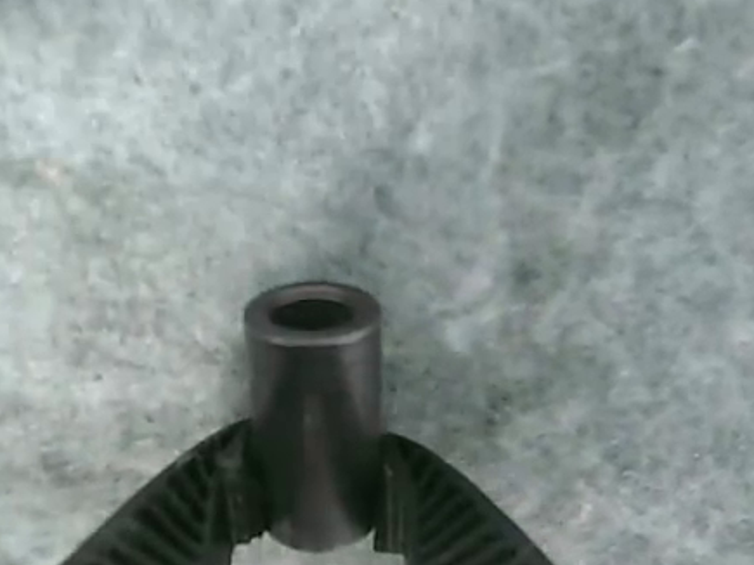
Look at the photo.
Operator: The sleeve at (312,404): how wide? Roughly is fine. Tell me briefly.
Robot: Just about 2 centimeters.
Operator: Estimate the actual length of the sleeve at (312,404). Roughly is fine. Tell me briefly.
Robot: Probably 4 centimeters.
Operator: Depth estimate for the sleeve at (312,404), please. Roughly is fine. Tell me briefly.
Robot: Roughly 10 centimeters.
